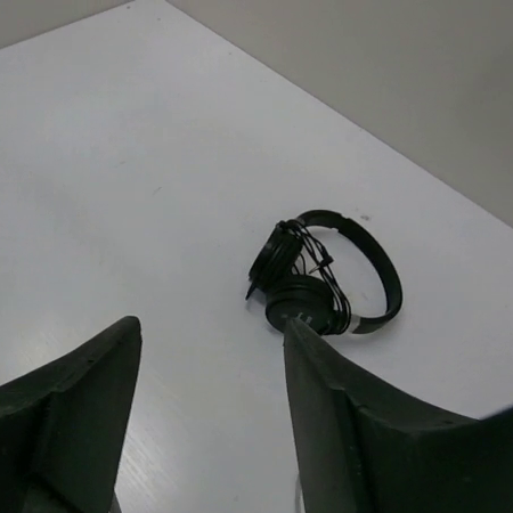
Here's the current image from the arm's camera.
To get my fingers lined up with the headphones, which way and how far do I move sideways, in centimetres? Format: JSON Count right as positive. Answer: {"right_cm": 7.8}
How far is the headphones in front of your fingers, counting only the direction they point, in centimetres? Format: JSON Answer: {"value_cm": 17.6}
